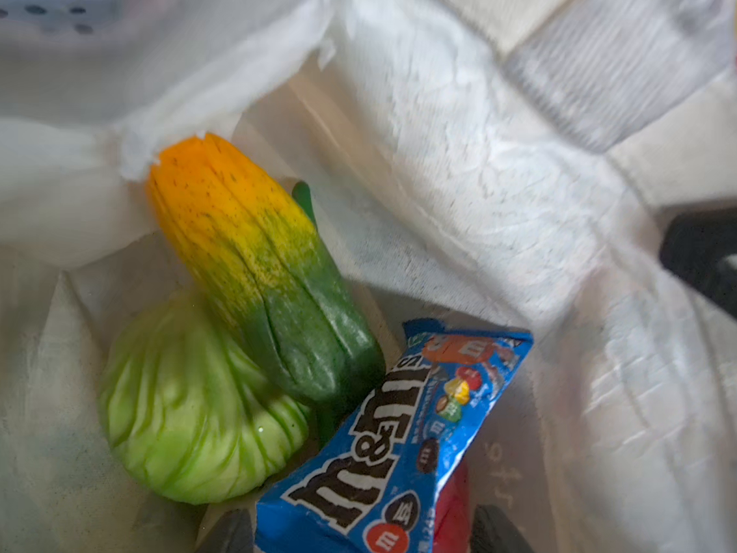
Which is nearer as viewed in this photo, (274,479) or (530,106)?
(530,106)

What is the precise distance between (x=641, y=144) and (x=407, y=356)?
117 mm

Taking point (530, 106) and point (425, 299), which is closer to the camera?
point (530, 106)

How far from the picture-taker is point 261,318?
169mm

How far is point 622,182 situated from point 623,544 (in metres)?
0.11

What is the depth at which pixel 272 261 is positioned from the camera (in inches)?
6.70

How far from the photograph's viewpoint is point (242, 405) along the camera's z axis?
177 millimetres

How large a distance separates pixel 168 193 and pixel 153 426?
0.288 feet

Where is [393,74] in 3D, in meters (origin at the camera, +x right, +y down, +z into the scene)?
(0.006, -0.045, 0.106)

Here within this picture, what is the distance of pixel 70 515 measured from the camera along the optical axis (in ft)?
0.57

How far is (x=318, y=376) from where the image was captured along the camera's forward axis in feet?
0.57

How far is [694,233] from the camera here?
0.392 ft

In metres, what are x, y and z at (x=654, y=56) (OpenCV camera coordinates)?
(0.061, -0.044, 0.096)

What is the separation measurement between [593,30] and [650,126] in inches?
1.28

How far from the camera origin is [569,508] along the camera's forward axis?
0.17 meters

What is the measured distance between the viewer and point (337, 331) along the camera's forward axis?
17.6 cm

